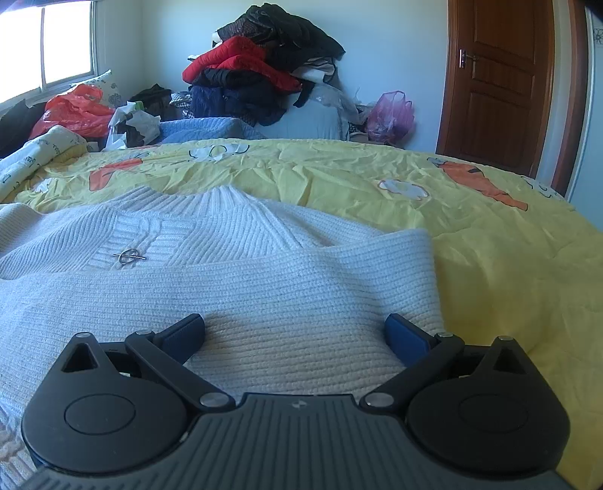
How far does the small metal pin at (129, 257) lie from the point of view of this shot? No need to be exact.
approximately 20 cm

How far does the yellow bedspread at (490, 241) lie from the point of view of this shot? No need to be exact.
approximately 21 cm

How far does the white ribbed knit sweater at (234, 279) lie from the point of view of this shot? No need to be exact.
approximately 16 cm

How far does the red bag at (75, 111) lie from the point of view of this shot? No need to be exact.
approximately 60 cm

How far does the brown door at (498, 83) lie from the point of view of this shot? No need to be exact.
approximately 131 cm

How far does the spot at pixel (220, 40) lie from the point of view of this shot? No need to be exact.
approximately 133 cm

